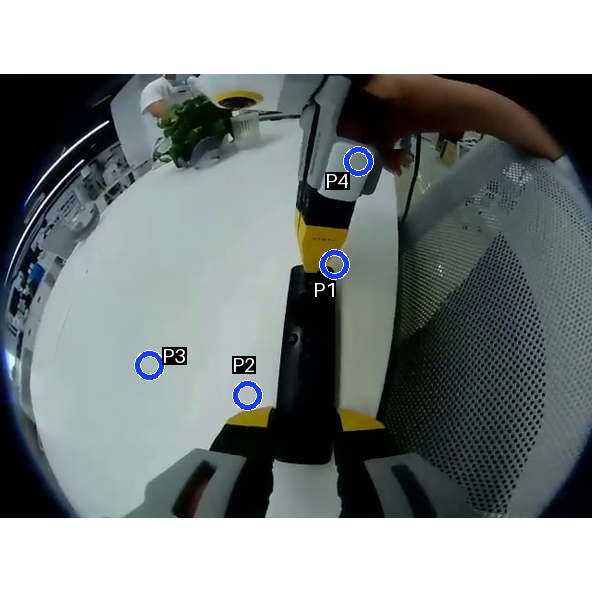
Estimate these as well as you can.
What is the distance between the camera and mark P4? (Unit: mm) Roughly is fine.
73 millimeters
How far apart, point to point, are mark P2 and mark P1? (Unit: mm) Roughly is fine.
139 millimeters
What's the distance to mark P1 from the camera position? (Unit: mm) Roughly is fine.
184 millimeters
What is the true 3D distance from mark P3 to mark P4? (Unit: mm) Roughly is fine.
226 millimeters
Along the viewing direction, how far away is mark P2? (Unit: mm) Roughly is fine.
130 millimeters
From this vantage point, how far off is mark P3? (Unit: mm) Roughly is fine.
137 millimeters
